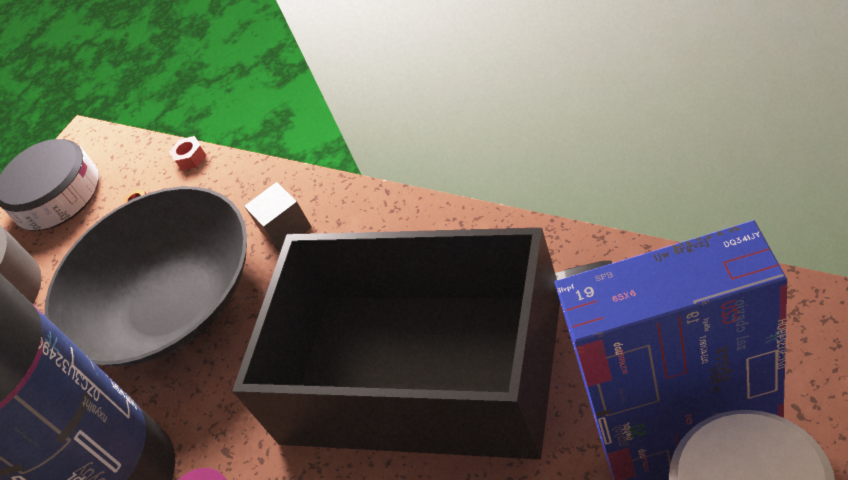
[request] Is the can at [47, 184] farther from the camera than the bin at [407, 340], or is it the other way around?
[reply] The can lies farther out.
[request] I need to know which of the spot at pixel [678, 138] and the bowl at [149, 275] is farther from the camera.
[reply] Probably the spot at pixel [678, 138].
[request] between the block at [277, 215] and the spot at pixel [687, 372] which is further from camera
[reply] the block at [277, 215]
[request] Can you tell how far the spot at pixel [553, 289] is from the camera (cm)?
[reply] 59 centimetres.
